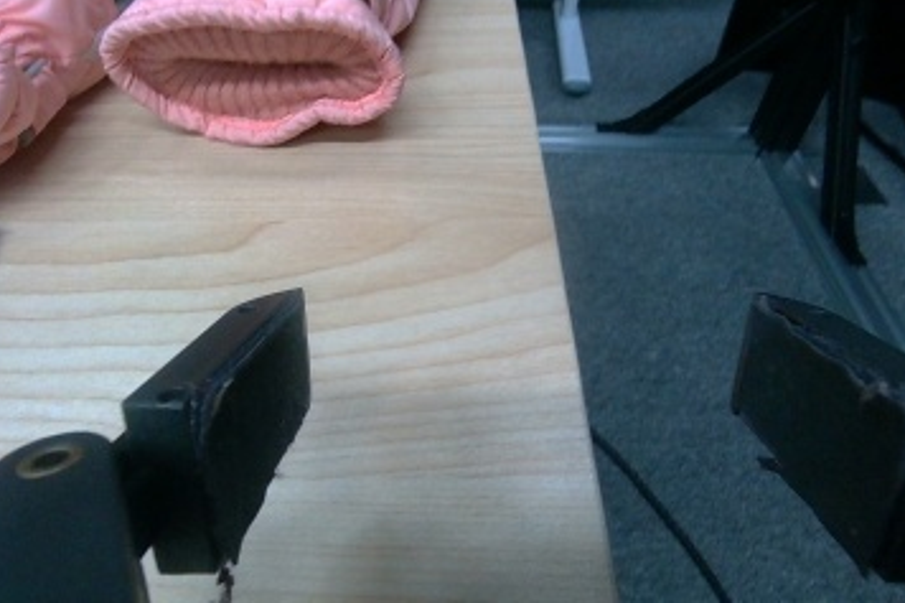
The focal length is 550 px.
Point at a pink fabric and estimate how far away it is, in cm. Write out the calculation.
Location: (252, 64)
Edges: (108, 68), (402, 68)
Size in the image = 402 - 108 = 294 px
Actual size: about 9.8 cm
Depth = focal length * actual size / size in the image = 550 * 9.8 / 294 = 18.3 cm
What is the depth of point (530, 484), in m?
0.126
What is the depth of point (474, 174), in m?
0.197
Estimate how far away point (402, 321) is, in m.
0.155
